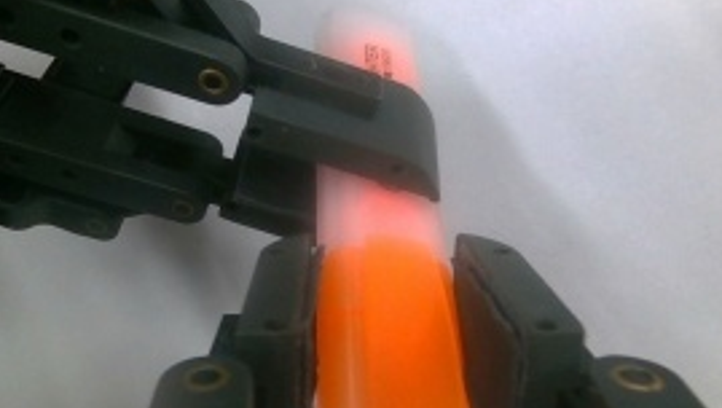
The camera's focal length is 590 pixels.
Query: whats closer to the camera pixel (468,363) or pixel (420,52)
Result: Pixel (468,363)
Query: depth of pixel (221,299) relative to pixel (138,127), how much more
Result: 3.6 cm
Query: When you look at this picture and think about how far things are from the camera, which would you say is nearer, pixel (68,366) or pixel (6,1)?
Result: Pixel (6,1)
